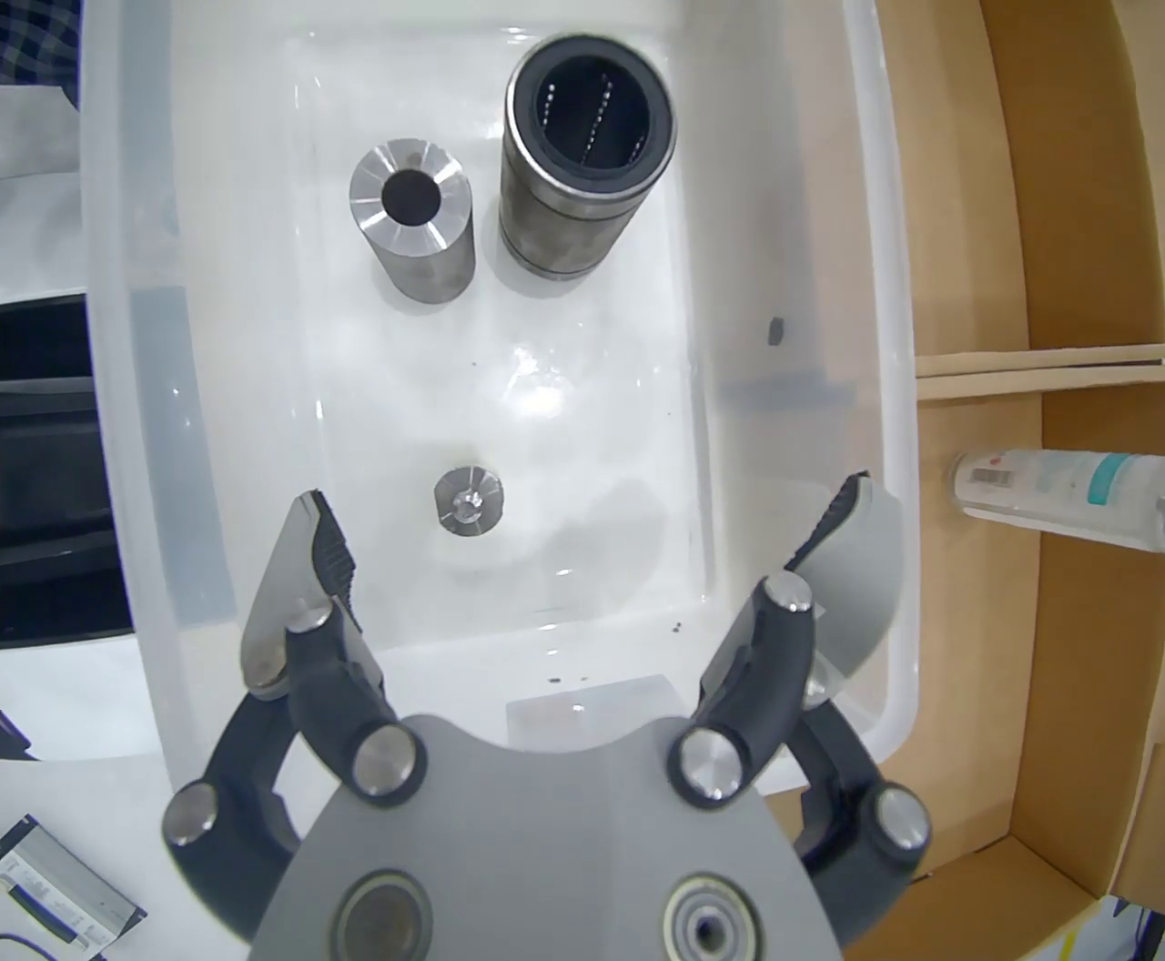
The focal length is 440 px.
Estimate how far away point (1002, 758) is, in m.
0.26
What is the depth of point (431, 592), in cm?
19.6
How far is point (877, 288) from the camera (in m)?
0.11
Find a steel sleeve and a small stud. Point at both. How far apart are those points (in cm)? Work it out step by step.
Steel sleeve: pixel (416, 223), depth: about 13.9 cm
Small stud: pixel (469, 501), depth: about 14.9 cm
Difference in the image plane: about 9.2 cm
Depth difference = 14.9 - 13.9 = 1.0 cm
Straight-line distance = sqrt(difference in the image plane^2 + depth difference^2) = sqrt(9.2^2 + 1.0^2) = 9.3 cm
